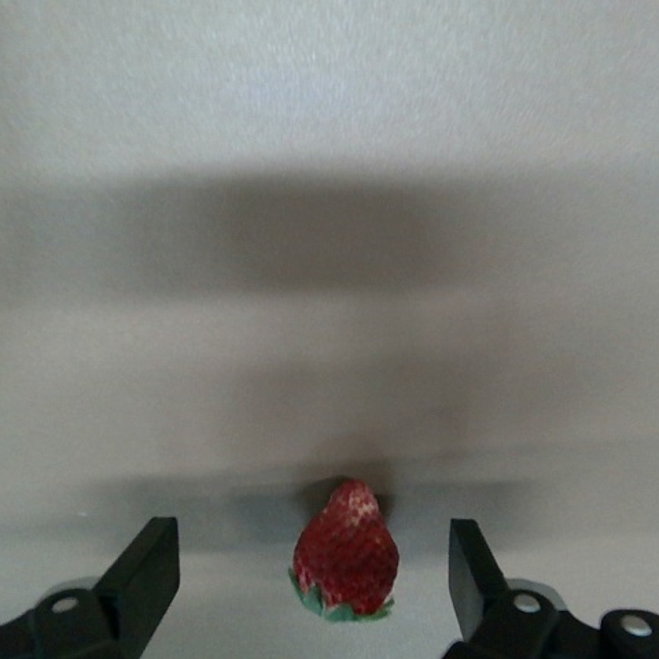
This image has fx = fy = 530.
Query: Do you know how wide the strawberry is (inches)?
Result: ~1.1 inches
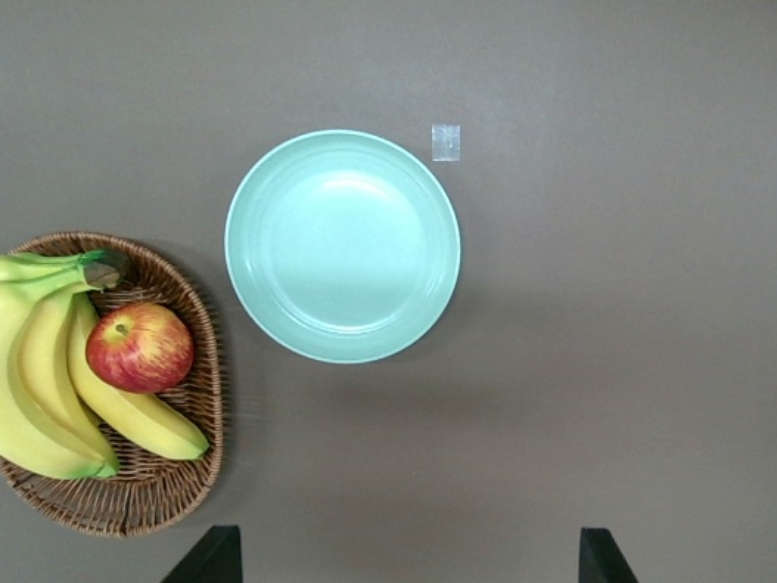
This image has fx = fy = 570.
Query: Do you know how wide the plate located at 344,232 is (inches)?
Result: ~7.8 inches
